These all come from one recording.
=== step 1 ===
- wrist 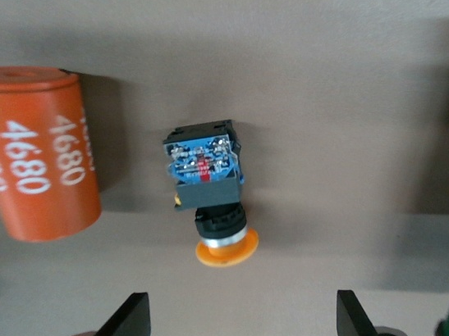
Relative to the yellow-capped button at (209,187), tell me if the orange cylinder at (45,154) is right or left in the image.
left
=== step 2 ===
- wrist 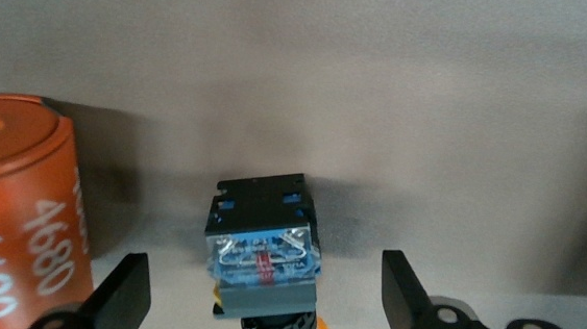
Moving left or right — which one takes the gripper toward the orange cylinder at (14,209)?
left
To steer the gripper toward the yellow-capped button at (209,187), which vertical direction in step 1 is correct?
up
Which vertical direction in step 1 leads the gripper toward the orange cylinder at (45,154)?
up
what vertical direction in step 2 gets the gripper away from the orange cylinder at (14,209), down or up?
down
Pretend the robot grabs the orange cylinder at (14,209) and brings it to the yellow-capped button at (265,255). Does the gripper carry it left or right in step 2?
right
